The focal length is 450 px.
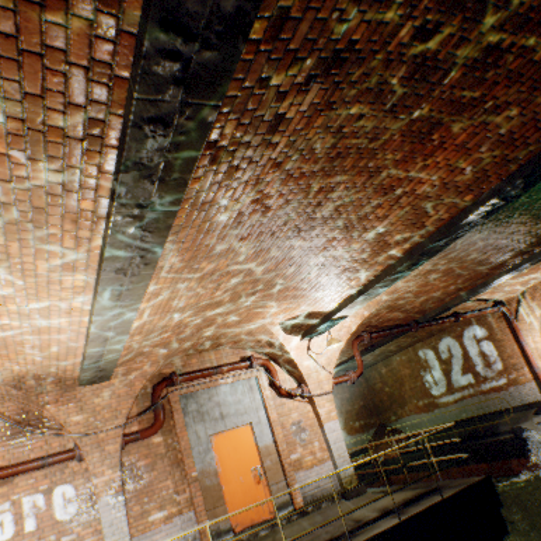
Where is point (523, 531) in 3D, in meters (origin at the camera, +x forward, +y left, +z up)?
(14.28, -8.54, -8.82)

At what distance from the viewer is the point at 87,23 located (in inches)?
100

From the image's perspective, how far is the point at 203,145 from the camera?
134 inches

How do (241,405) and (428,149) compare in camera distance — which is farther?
(241,405)

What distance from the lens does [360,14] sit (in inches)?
126

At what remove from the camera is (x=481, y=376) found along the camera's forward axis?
58.5ft

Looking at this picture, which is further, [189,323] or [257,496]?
[257,496]

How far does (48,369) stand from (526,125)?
813 cm

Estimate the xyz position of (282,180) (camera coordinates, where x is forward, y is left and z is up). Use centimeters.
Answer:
(494, -14, 97)

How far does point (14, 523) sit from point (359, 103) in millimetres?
9180

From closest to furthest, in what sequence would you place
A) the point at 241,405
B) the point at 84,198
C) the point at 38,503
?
the point at 84,198 → the point at 38,503 → the point at 241,405

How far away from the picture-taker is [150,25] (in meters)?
2.44

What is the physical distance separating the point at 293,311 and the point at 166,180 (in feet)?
20.8

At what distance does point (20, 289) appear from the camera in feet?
17.1

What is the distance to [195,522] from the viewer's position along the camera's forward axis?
9.31m

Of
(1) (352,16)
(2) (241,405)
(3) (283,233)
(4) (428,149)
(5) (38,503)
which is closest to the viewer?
(1) (352,16)

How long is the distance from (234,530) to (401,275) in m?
6.48

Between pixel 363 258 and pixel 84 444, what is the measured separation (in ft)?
21.4

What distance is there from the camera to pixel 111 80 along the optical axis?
113 inches

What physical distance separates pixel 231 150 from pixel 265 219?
1.81 meters

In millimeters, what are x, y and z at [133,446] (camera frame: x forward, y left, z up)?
(9541, 2882, -3762)

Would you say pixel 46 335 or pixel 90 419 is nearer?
pixel 46 335

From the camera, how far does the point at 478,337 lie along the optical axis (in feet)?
58.4
